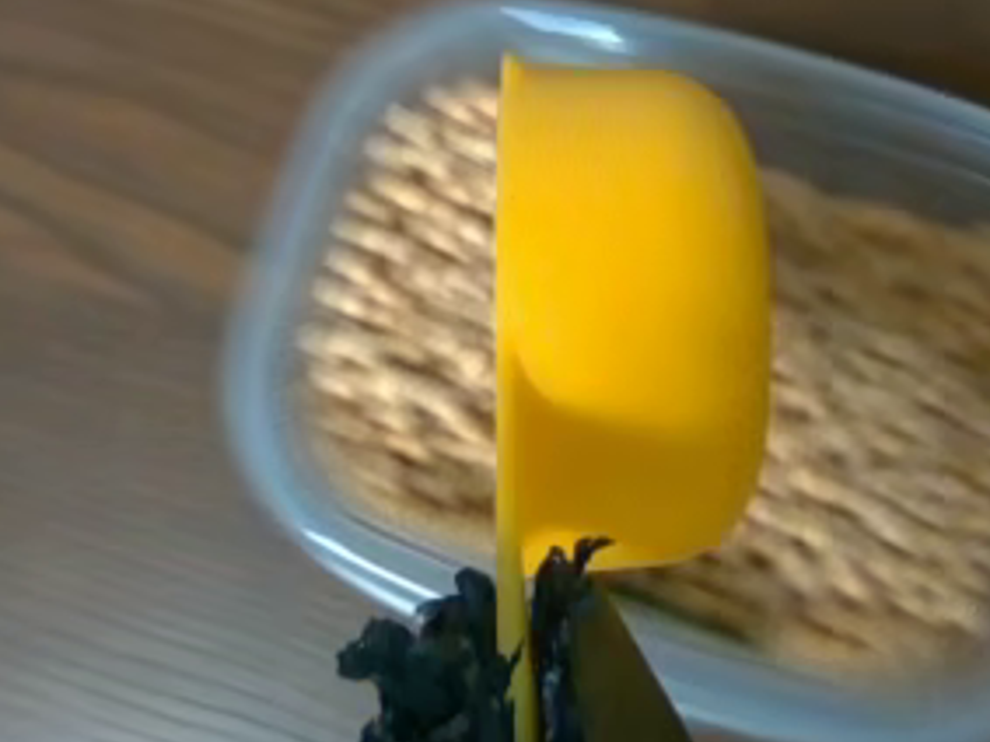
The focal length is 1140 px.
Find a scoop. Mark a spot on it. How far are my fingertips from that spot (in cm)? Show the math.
Where the fingertips would meet: at (483, 690), depth ≈ 9.5 cm
Scoop: at (631, 239), depth ≈ 11.5 cm
Forward = object depth - fingertip depth = 11.5 - 9.5 = 2.0 cm
Right of the fingertips ≈ 1.5 cm
Down from the fingertips ≈ -3.8 cm
Straight-line distance = √(forward² + right² + down²) = √(2.0² + 1.5² + (-3.8)²) = 4.5 cm
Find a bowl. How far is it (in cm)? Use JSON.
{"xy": [865, 134], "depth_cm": 22.1}
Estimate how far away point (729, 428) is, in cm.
11.8
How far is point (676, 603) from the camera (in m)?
0.218
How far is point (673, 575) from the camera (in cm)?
22.0
